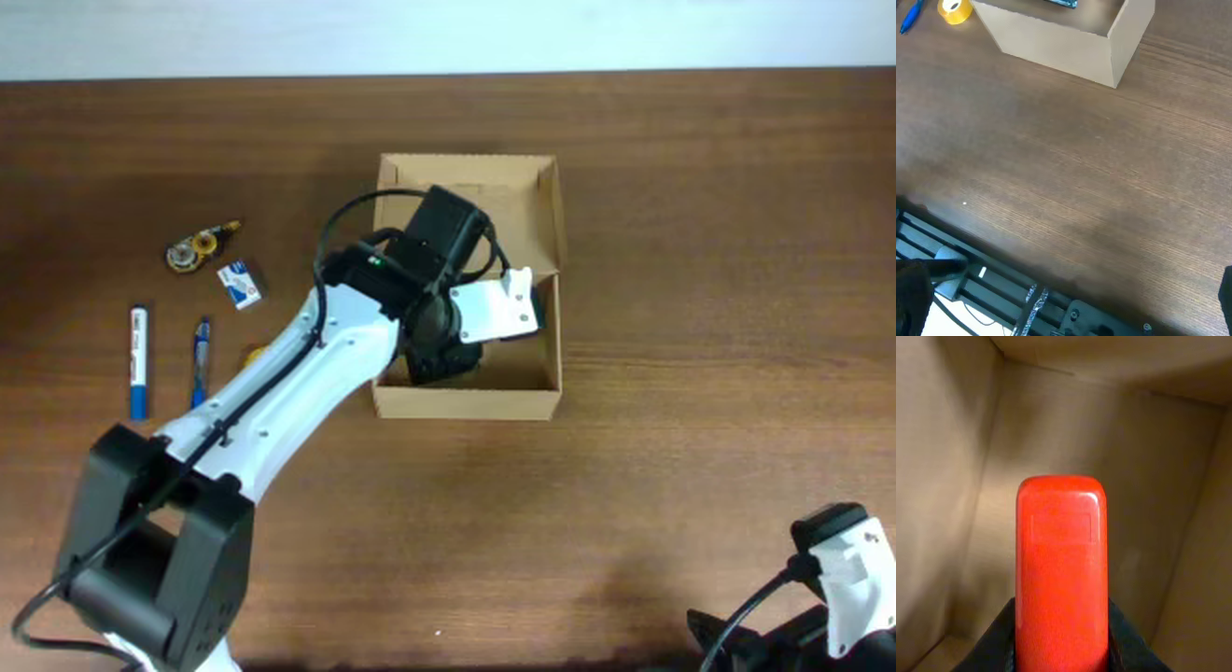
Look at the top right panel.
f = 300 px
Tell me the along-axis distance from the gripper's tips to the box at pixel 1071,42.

310 millimetres

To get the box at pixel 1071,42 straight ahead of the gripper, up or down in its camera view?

Up

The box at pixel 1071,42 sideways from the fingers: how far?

9 millimetres to the left

